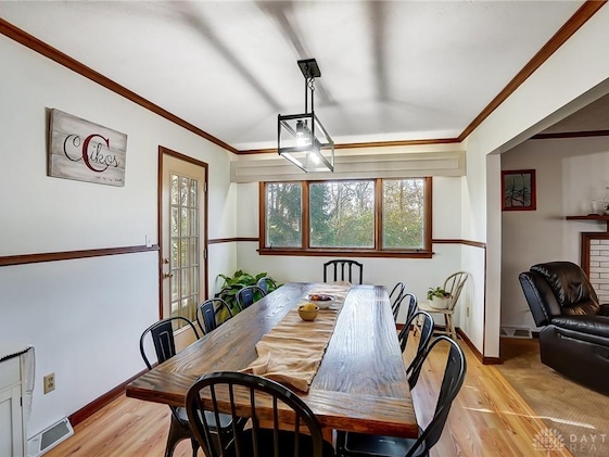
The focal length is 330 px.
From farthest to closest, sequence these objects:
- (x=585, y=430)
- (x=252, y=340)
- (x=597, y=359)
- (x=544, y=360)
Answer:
(x=544, y=360), (x=597, y=359), (x=585, y=430), (x=252, y=340)

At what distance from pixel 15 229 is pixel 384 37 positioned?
7.88ft

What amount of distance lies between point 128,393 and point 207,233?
280 centimetres

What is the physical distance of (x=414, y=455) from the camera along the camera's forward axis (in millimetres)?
1284

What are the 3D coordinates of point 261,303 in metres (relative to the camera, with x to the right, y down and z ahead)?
(-0.34, 0.58, 2.53)

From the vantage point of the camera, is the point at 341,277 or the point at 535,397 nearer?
the point at 535,397

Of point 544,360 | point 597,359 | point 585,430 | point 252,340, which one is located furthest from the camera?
point 544,360

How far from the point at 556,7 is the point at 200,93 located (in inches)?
94.3

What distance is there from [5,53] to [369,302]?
278 centimetres

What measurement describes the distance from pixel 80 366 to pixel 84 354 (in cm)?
8

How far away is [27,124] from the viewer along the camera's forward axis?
1945mm

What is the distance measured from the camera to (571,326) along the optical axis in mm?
2674

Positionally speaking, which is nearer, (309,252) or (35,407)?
(35,407)

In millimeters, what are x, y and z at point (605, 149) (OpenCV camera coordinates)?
(3512, -925, 3821)

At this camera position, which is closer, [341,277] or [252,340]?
[252,340]

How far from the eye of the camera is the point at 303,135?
2.17 meters

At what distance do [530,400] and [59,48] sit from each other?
13.5 feet

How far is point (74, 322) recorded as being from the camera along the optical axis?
223cm

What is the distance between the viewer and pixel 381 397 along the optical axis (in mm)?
1173

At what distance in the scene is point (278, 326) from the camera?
1.95m

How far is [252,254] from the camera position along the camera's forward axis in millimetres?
4708

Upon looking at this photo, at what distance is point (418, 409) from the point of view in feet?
7.86

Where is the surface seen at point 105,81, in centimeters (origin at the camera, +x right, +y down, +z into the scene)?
(-147, -109, 243)
